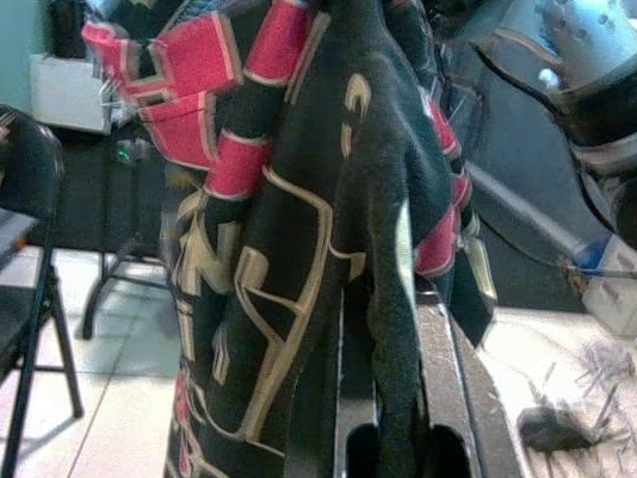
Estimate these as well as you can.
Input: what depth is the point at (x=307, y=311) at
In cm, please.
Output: about 11.6 cm
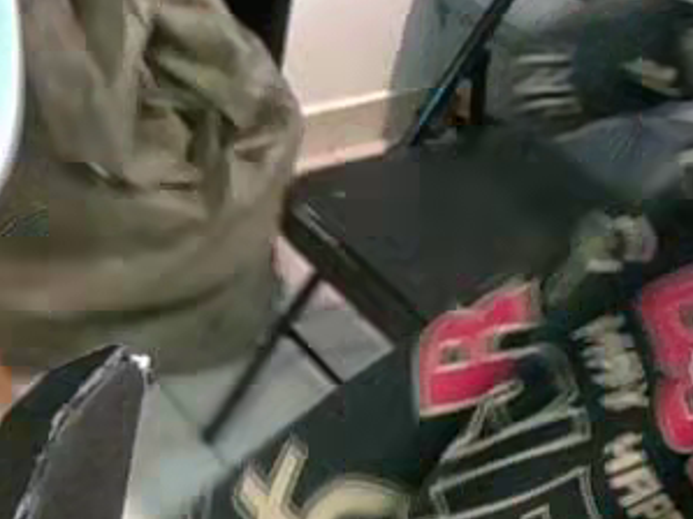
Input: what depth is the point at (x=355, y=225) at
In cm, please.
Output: about 82.0 cm
